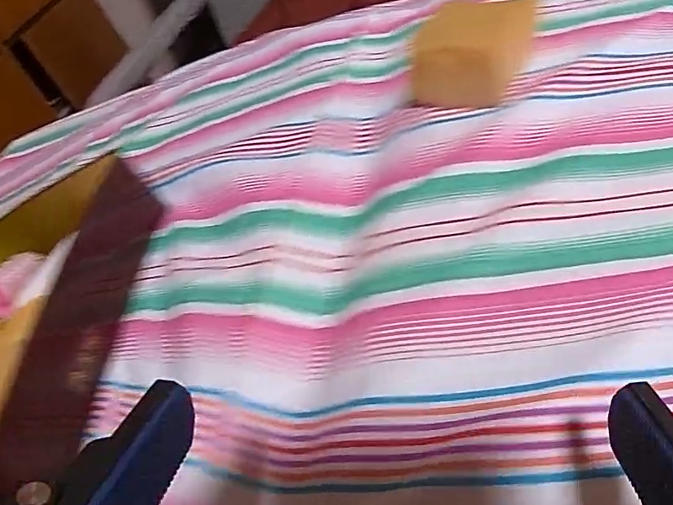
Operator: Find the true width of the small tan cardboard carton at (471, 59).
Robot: Around 6.1 centimetres.
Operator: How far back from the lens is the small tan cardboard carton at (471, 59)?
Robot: Around 24.1 centimetres.
